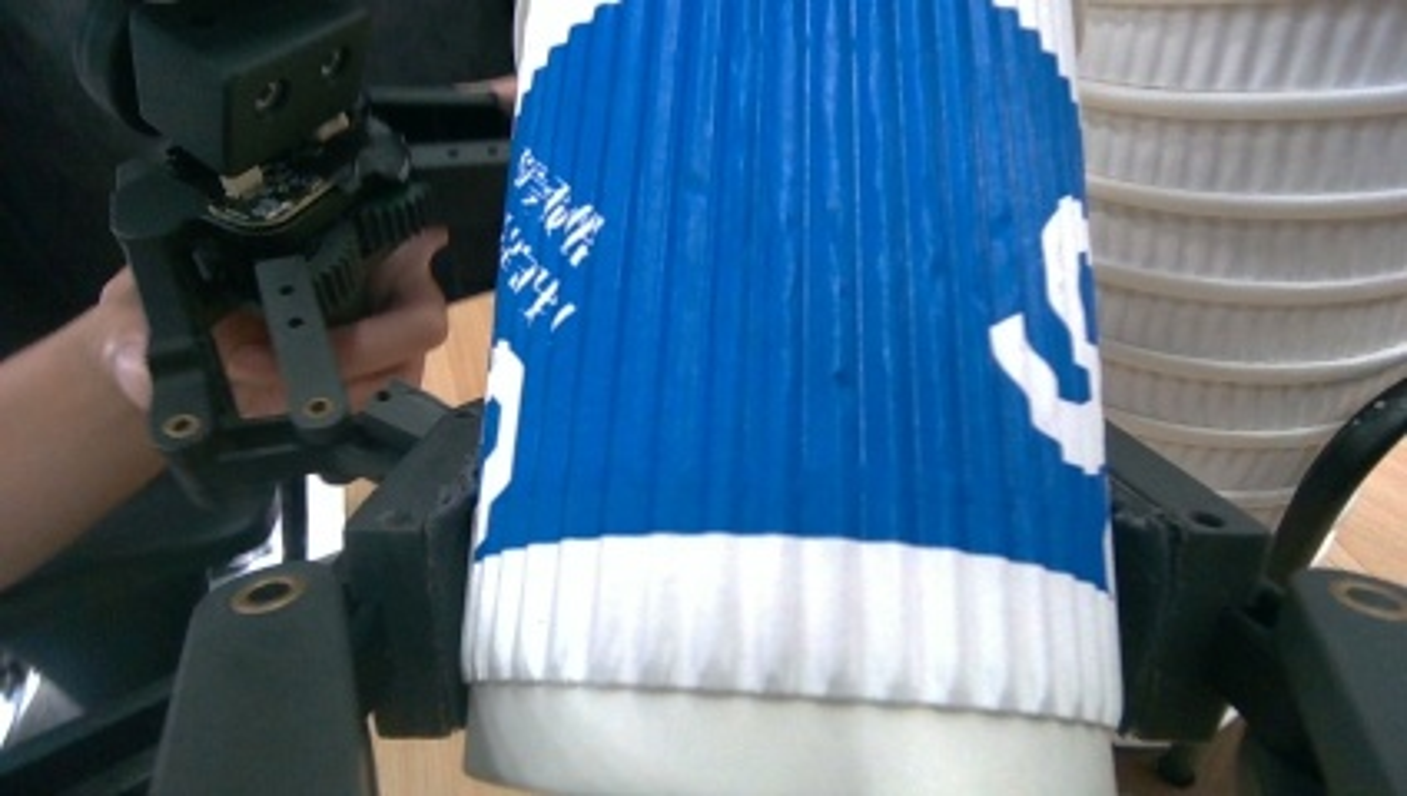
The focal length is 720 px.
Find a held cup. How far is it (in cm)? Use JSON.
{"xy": [781, 383], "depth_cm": 5.6}
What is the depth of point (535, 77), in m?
0.069
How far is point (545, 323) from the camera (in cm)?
6.3
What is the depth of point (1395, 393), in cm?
12.0
